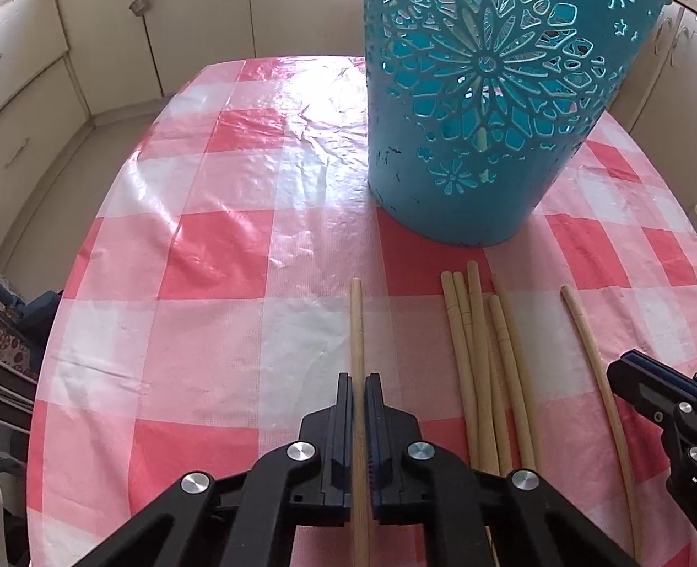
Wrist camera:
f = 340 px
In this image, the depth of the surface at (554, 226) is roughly 7.3 in.
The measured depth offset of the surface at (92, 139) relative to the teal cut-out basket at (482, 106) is 34.3 in.
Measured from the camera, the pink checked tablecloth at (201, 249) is 6.4 in away.
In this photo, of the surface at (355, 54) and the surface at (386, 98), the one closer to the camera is the surface at (386, 98).
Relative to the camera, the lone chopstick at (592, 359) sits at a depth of 5.3 in.
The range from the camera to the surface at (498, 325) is 5.7 in.
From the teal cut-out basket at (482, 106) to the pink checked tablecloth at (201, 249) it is 5.6 in.
